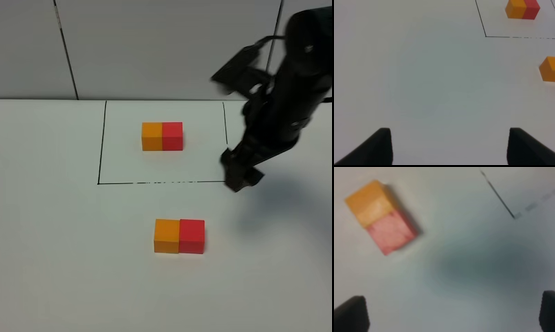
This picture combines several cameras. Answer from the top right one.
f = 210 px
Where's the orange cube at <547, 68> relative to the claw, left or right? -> Right.
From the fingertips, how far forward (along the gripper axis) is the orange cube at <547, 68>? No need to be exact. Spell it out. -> Thirteen inches.
